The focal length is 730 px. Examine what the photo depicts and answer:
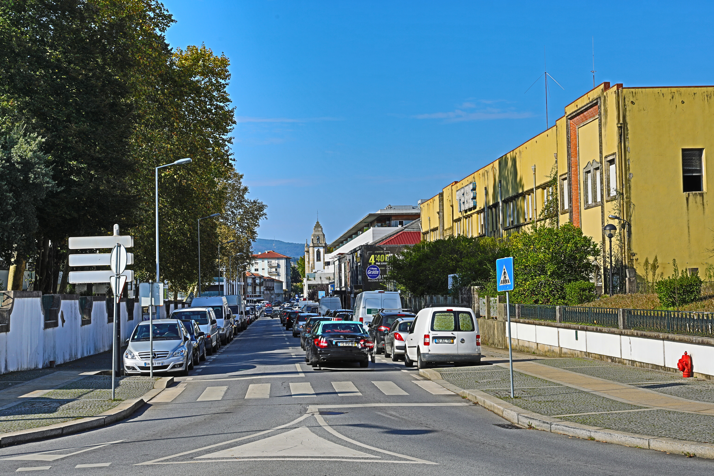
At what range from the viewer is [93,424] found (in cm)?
1208

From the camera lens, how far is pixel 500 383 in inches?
650

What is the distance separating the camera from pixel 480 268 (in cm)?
4116

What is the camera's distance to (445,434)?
10.7 metres

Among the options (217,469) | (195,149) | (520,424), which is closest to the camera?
(217,469)

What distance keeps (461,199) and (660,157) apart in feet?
93.2

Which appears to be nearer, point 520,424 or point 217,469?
point 217,469

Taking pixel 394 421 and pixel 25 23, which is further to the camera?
pixel 25 23

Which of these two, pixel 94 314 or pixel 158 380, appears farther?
pixel 94 314

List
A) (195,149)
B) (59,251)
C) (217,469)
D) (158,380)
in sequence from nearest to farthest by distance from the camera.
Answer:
1. (217,469)
2. (158,380)
3. (59,251)
4. (195,149)

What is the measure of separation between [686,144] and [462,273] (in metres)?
14.8

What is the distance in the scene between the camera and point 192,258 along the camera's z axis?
50.7m

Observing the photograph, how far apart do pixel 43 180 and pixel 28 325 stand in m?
5.32

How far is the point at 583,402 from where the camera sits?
43.0 ft

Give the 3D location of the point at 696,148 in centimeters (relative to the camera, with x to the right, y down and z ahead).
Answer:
(1401, -369, 3030)

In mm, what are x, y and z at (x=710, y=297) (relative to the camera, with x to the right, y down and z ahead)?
(10565, 1763, 21922)

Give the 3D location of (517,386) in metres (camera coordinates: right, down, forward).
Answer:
(3.49, 3.22, 15.95)

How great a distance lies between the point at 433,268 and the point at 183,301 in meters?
29.8

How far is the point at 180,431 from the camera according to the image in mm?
11211

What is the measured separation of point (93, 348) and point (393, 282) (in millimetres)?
42519

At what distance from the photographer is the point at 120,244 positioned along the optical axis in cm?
1611

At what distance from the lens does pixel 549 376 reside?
17.7 meters

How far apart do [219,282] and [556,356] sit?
5122 centimetres
